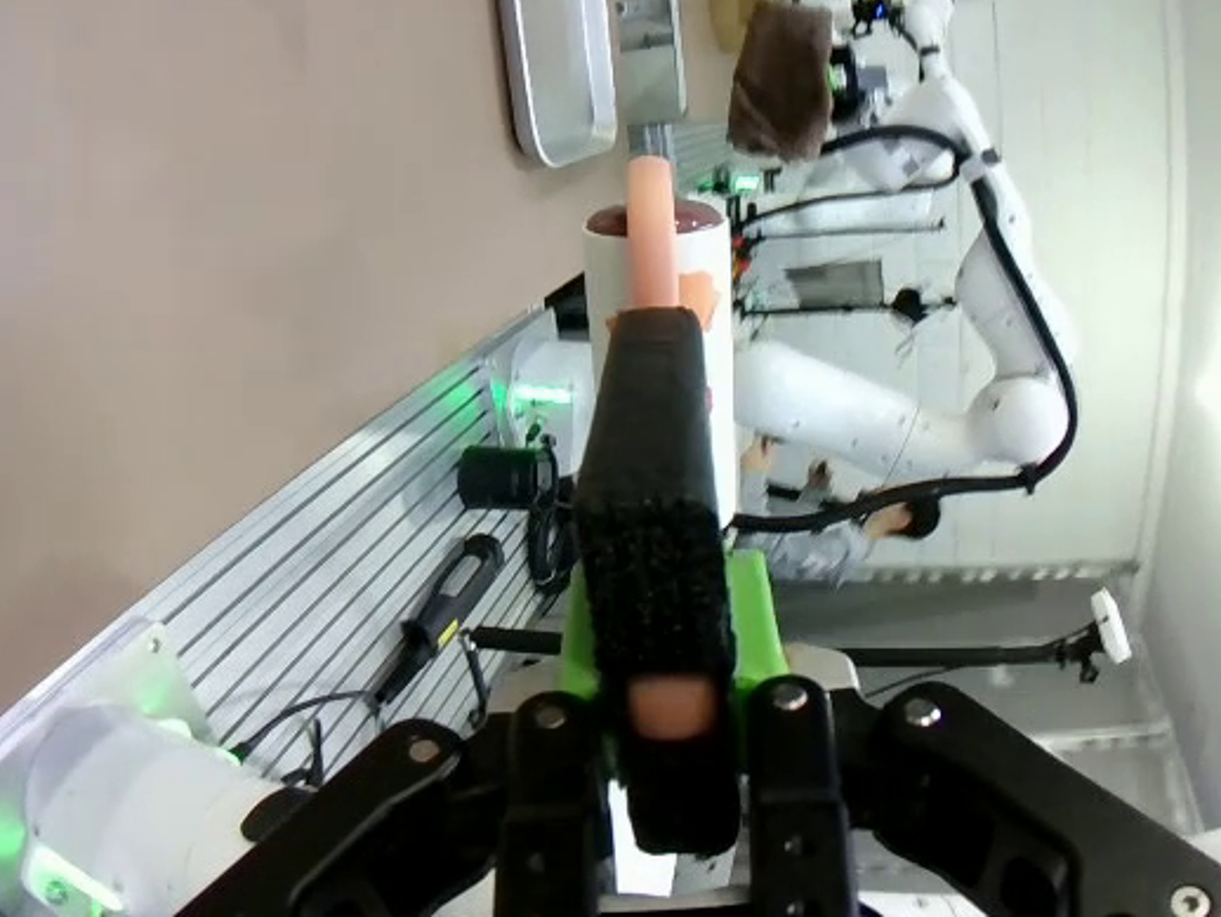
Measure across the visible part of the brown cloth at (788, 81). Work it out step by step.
Real size ~ 9.3 cm
Edge pixels: (733, 74), (827, 86)
Size in the image = sqrt((827 - 733)**2 + (86 - 74)**2) = 95 px
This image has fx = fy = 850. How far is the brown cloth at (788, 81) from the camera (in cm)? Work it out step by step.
Distance = focal length * real size / size in the image = 850 * 9.3 / 95 = 83.2 cm
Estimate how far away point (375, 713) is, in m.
0.773
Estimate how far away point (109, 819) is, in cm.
37.2
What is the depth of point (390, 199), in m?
0.604
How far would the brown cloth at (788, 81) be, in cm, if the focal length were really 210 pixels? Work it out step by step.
Distance = focal length * real size / size in the image = 210 * 9.3 / 95 = 20.6 cm
